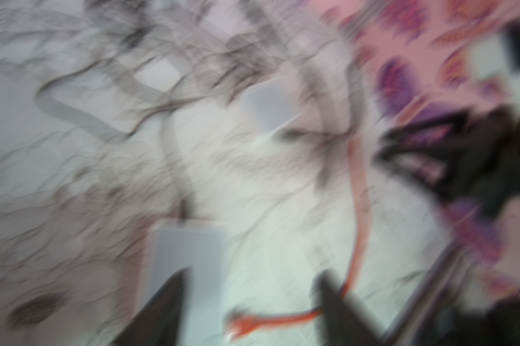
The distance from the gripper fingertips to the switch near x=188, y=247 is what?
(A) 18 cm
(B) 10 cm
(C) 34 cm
B
